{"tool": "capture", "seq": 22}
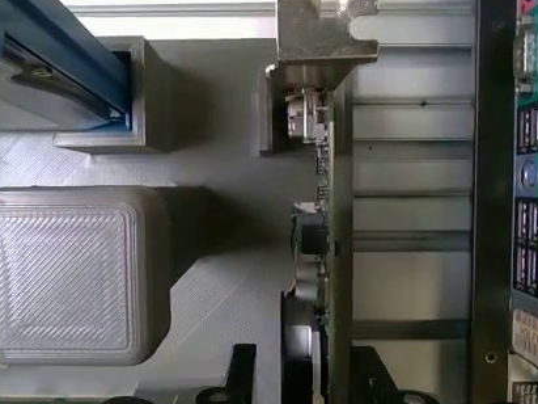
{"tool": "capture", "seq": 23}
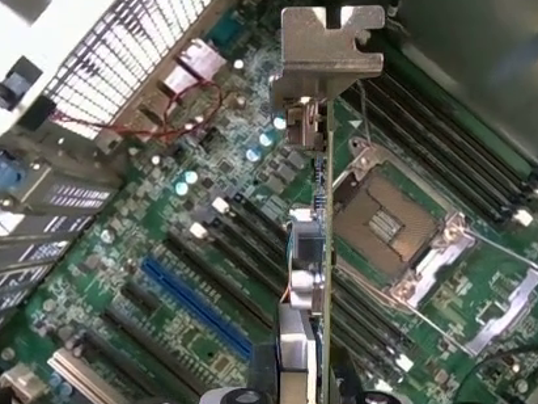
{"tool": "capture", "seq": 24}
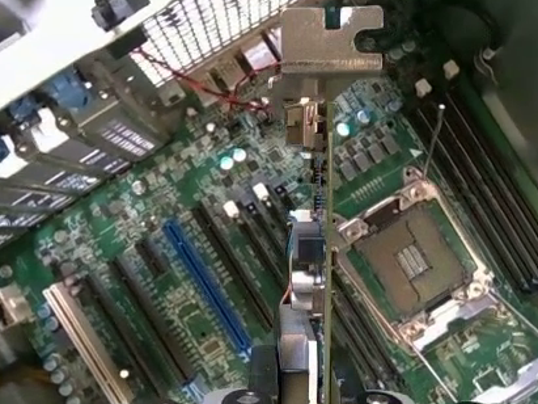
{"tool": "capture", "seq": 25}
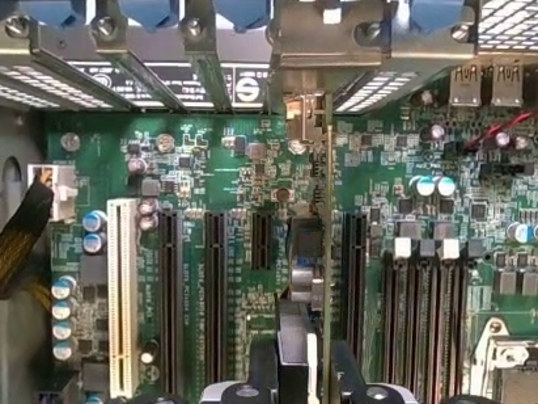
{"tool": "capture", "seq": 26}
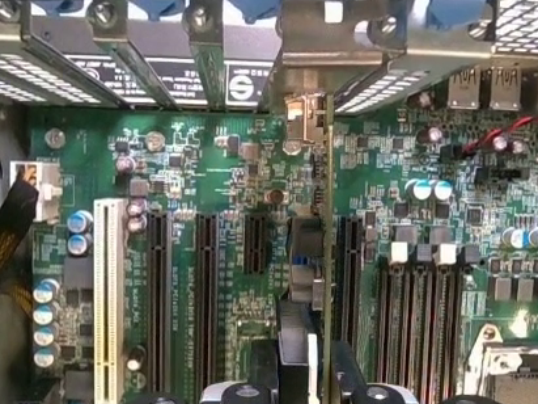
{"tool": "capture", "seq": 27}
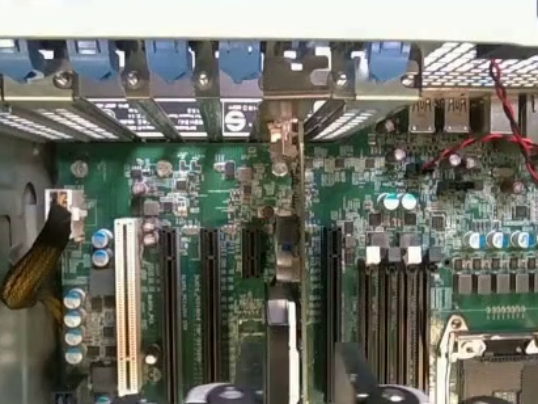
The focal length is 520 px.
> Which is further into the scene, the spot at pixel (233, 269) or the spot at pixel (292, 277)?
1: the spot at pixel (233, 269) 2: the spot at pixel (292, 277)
1
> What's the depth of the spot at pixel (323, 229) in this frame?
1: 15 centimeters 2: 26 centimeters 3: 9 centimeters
2
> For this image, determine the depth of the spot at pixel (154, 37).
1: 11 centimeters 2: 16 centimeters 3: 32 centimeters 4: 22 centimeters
1
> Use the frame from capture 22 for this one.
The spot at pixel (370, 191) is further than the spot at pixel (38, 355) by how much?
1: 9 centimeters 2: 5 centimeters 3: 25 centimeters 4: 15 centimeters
4
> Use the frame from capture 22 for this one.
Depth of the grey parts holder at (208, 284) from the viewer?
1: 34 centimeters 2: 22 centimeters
2
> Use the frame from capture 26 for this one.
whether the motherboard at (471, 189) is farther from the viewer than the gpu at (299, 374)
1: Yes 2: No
1
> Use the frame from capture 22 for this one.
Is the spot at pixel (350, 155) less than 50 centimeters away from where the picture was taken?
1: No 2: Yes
2
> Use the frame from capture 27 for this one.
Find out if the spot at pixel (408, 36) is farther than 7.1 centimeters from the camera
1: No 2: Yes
2
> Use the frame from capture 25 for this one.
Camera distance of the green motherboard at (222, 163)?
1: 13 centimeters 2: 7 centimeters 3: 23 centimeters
3
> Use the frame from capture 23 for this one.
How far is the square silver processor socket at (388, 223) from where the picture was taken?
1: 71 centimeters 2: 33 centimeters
2
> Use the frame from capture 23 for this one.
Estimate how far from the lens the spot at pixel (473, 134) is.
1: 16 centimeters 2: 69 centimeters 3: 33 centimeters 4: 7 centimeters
3
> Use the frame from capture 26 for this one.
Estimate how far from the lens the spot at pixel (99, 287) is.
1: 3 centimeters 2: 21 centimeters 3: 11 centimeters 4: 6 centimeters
2
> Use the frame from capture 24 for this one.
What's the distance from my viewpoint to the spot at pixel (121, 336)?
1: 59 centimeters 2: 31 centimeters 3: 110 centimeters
2
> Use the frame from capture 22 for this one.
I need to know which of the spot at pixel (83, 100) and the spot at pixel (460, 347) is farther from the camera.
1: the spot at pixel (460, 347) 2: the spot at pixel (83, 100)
1
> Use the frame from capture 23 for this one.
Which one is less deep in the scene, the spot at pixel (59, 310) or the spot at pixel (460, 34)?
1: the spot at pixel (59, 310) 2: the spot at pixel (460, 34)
2
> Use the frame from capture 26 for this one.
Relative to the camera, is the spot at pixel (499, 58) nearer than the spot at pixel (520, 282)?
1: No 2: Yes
2
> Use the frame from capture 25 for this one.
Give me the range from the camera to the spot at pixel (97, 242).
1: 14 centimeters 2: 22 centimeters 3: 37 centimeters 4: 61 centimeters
2
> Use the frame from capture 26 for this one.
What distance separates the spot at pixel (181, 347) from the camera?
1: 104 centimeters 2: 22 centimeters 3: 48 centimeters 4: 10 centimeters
2
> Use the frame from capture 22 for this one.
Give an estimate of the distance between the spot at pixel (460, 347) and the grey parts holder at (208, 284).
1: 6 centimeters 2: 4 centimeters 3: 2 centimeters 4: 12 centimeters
4
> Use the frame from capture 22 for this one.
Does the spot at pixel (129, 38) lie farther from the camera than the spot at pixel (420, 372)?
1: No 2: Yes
1
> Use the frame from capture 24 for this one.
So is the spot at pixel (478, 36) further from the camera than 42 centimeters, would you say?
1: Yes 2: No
2
